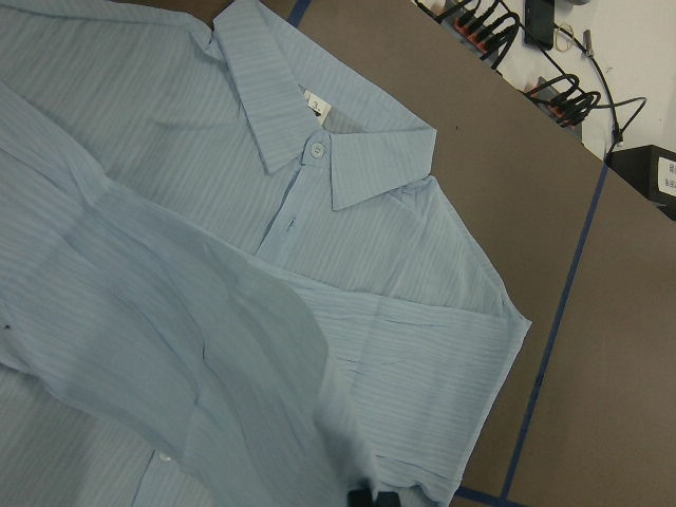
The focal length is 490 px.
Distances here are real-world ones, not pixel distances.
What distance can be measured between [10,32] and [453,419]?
462 millimetres

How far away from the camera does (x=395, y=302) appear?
442 millimetres

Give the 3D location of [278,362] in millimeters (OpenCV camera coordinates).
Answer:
(-26, 46, 211)

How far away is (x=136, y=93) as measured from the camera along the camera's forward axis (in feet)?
1.133

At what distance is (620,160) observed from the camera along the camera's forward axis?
0.722 metres

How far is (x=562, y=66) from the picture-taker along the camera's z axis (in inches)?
26.89

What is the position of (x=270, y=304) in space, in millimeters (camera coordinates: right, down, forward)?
(-31, 22, 228)

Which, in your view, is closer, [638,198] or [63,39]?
[63,39]

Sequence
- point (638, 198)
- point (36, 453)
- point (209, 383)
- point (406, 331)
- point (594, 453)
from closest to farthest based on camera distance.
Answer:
point (209, 383) → point (36, 453) → point (406, 331) → point (594, 453) → point (638, 198)

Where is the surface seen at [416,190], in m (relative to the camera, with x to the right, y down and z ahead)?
(0.072, -0.061, 0.452)

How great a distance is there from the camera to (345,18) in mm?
423

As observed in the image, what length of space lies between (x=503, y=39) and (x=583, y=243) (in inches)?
10.40

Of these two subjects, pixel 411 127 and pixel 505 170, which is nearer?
pixel 411 127

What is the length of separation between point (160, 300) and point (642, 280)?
0.579 meters

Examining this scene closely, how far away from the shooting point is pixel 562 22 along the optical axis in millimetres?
688

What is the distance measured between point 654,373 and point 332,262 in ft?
1.578

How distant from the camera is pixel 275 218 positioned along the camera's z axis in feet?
1.274

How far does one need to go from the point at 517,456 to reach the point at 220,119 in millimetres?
440

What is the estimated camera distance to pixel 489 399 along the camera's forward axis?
1.570ft

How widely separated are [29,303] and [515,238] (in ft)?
1.430

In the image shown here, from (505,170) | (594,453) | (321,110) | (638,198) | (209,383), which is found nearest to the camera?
(209,383)

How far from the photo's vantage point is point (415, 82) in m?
0.456

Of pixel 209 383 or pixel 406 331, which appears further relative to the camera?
pixel 406 331
